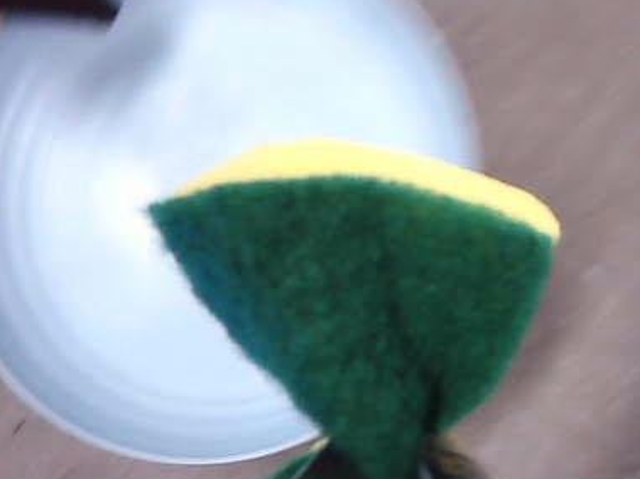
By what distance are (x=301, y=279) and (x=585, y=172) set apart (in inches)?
17.25

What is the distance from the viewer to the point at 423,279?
4.27 inches

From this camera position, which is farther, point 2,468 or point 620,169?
point 620,169

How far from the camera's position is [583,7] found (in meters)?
0.61

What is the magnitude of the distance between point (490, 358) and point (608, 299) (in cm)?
35.4

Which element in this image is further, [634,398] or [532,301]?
[634,398]

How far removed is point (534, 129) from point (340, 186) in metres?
0.46

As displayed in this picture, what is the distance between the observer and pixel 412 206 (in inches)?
4.22

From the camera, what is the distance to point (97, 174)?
0.40 metres

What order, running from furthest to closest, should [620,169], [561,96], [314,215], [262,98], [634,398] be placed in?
[561,96] → [620,169] → [634,398] → [262,98] → [314,215]

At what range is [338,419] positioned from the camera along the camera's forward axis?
4.22 inches

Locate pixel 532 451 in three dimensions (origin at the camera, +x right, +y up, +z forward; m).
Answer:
(0.110, -0.110, 0.381)

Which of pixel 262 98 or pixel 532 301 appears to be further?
pixel 262 98

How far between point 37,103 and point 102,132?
3.0 centimetres

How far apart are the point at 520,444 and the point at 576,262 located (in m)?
0.13

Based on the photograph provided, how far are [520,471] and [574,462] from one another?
2.8 centimetres

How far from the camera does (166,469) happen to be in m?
0.39

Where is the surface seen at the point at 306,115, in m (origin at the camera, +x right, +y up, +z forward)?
(-0.006, 0.058, 0.361)

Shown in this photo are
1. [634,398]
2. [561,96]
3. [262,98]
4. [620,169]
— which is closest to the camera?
[262,98]

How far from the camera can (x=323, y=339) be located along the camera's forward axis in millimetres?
106

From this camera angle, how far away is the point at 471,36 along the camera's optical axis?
1.974 feet

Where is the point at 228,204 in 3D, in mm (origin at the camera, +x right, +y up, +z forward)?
(-12, 5, 106)

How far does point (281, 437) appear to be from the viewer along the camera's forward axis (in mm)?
370
